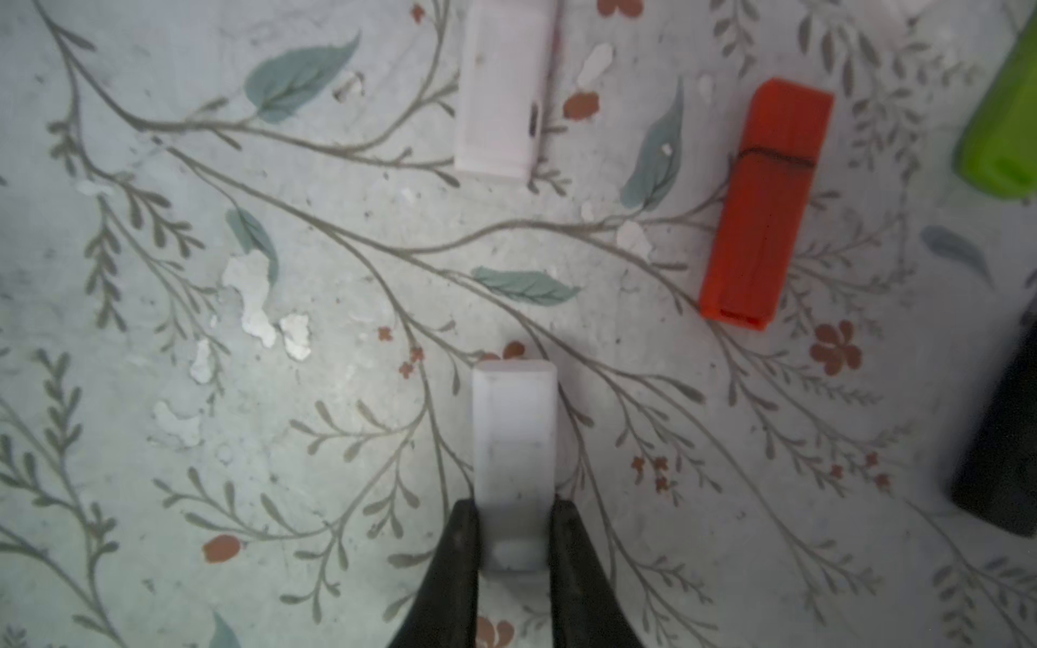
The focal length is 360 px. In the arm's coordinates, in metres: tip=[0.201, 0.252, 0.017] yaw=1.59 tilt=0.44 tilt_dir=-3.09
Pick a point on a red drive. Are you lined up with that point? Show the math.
Red drive: pixel (767, 208)
Going straight down, the gripper lands at: (516, 524)
Offset right in the image ~ 0.059 m
Offset up in the image ~ 0.076 m
Image right, in the arm's axes = (cos(yaw), sin(yaw)) = (cos(1.59), sin(1.59)) = (-0.019, 1.000)
Image up, in the arm's axes = (-sin(yaw), cos(yaw)) = (-1.000, -0.019)
Move = offset right * image right + offset up * image up = 0.059 * (-0.019, 1.000) + 0.076 * (-1.000, -0.019) = (-0.077, 0.058) m
Goal = tip + move = (0.201, 0.252) + (-0.077, 0.058) = (0.124, 0.310) m
Distance to move = sqrt((-0.077)**2 + 0.058**2) = 0.096 m
Lined up (within 0.02 m)? 0.096 >= 0.02, so no
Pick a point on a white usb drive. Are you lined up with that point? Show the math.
White usb drive: pixel (512, 437)
Going straight down, the gripper lands at: (516, 524)
Offset right in the image ~ -0.002 m
Offset up in the image ~ 0.024 m
Image right, in the arm's axes = (cos(yaw), sin(yaw)) = (cos(1.59), sin(1.59)) = (-0.019, 1.000)
Image up, in the arm's axes = (-sin(yaw), cos(yaw)) = (-1.000, -0.019)
Move = offset right * image right + offset up * image up = -0.002 * (-0.019, 1.000) + 0.024 * (-1.000, -0.019) = (-0.024, -0.002) m
Goal = tip + move = (0.201, 0.252) + (-0.024, -0.002) = (0.177, 0.250) m
Distance to move = sqrt((-0.024)**2 + (-0.002)**2) = 0.024 m
Lined up (within 0.02 m)? 0.024 >= 0.02, so no
